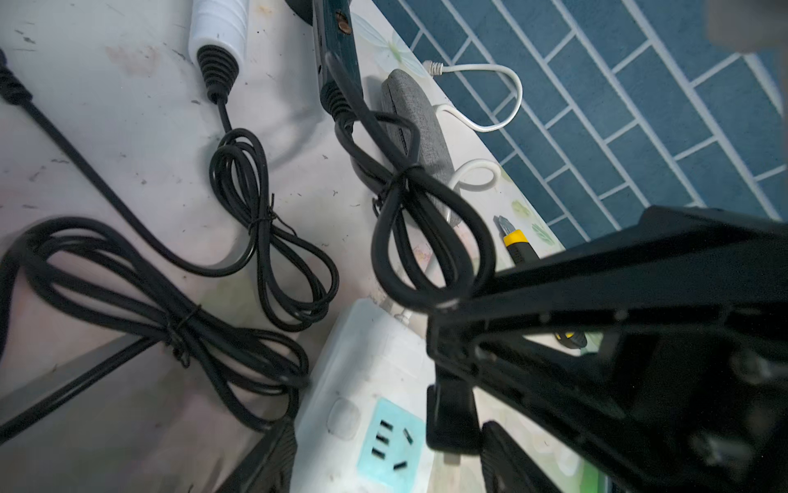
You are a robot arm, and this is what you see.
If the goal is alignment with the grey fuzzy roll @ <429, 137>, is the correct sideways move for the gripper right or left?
right

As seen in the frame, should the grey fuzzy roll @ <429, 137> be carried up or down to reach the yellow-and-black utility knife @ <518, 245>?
down

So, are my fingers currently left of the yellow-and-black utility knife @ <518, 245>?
yes

